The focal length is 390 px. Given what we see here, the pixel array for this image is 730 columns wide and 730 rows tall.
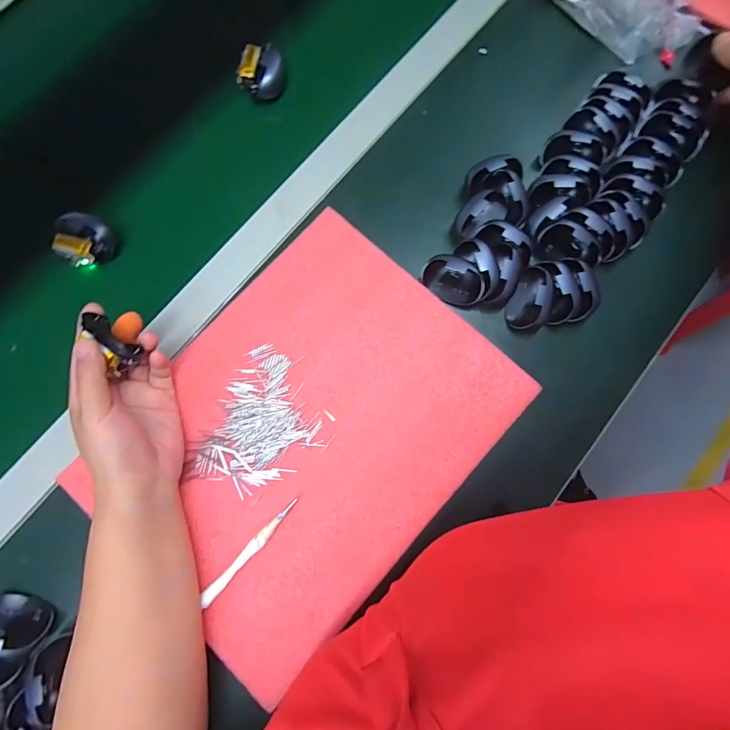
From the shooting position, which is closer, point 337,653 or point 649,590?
point 649,590

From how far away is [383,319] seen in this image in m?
0.37

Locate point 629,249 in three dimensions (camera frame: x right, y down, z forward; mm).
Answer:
(247, -108, 369)

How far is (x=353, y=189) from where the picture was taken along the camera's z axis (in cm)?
40.5

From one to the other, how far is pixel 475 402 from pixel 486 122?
0.982 feet

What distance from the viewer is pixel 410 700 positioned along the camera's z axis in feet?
0.64

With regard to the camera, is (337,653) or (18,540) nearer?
(337,653)

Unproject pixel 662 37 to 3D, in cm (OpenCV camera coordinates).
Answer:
(32.2, -35.6, 42.7)

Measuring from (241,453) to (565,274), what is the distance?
0.33 metres

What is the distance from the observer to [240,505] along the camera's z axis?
335 mm

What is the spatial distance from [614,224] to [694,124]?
5.52 inches

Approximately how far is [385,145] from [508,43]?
0.19m

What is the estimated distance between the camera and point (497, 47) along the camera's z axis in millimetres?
434

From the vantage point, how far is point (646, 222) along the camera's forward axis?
36.4 cm

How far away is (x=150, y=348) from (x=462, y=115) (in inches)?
15.25

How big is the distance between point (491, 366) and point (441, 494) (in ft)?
0.40

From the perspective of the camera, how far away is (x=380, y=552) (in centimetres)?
33.0

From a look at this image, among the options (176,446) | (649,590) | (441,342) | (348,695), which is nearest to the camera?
(649,590)

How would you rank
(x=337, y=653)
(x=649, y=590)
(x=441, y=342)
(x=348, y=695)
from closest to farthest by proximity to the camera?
(x=649, y=590) < (x=348, y=695) < (x=337, y=653) < (x=441, y=342)

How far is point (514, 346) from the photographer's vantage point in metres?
0.37

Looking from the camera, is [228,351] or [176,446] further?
[228,351]

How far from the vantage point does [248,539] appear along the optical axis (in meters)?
0.33

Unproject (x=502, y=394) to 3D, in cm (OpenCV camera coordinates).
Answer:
(12.3, 2.7, 35.3)
